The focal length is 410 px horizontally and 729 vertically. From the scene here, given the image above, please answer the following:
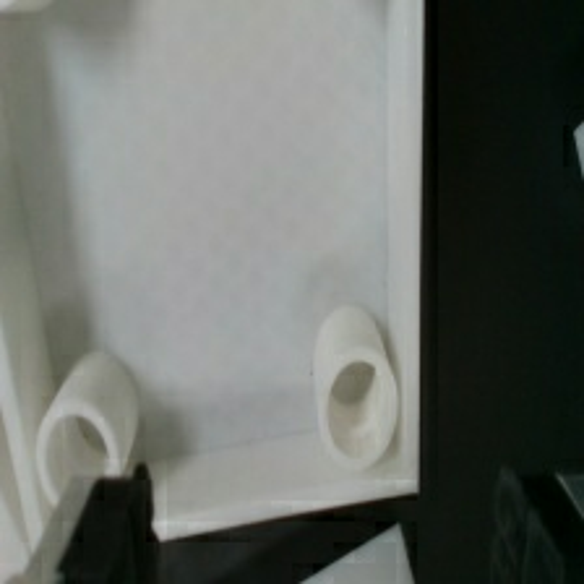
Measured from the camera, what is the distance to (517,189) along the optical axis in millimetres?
187

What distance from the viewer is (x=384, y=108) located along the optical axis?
0.172m

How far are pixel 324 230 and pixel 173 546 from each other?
0.389ft

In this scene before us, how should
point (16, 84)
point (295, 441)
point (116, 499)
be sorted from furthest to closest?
point (295, 441) → point (16, 84) → point (116, 499)

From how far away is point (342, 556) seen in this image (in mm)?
218

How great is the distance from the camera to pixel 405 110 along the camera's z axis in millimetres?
159

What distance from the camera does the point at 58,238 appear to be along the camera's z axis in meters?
0.173

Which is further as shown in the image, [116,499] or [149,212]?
[149,212]

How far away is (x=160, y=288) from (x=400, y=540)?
136mm

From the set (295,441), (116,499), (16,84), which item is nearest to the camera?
(116,499)

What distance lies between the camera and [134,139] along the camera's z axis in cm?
16.7

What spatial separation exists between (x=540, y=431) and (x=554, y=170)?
0.077m

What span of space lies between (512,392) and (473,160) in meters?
0.072

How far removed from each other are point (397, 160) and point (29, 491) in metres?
0.168

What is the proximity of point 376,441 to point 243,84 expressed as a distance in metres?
0.099

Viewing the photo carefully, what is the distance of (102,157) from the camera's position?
168 mm

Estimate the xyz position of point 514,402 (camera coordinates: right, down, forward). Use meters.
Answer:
(0.110, 0.033, 0.208)

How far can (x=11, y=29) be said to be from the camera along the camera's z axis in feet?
0.514

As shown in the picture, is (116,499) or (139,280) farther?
(139,280)

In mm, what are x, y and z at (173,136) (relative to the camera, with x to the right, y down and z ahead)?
(-50, -35, 168)

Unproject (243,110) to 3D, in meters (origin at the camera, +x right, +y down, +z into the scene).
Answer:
(-0.021, -0.041, 0.168)

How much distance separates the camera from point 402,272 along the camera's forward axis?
0.533 ft

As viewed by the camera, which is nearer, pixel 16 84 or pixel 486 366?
pixel 16 84
